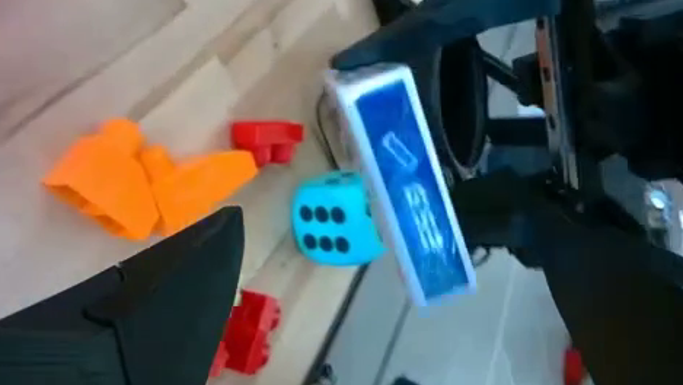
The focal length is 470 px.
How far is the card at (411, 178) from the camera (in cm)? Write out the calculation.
Actual size ≈ 2.0 cm
Endpoints: (368, 192), (440, 169)
Size in pixels = √((440 - 368)² + (192 - 169)²) = 76 px
Depth = focal length × actual size / size in pixels = 470 × 2.0 / 76 = 12.4 cm
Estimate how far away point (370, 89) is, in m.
0.118
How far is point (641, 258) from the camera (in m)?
0.077
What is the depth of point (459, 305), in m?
3.245
